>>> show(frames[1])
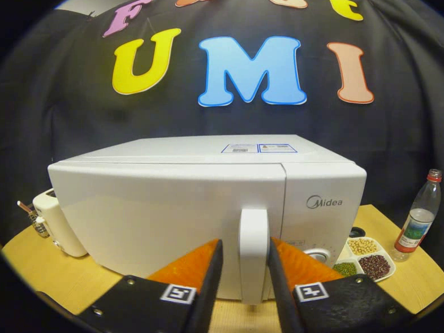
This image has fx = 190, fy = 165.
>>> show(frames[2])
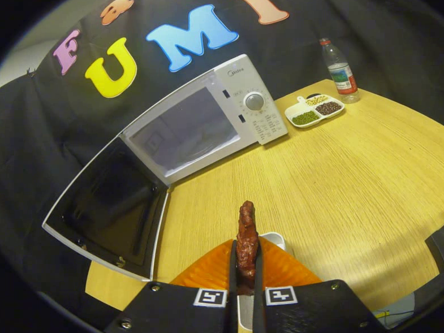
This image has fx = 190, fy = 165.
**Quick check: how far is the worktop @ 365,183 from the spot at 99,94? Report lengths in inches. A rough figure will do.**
44

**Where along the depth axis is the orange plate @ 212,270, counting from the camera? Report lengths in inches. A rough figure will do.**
4

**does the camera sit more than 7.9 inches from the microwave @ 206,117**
Yes

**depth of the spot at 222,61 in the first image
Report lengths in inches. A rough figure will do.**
21

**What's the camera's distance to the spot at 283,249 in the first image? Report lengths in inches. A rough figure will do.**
4

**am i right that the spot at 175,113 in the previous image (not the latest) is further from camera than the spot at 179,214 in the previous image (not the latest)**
Yes

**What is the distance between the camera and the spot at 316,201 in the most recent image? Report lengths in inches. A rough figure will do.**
10

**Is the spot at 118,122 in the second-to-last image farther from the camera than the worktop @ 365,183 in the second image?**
Yes

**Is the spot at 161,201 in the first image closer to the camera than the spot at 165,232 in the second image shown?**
Yes

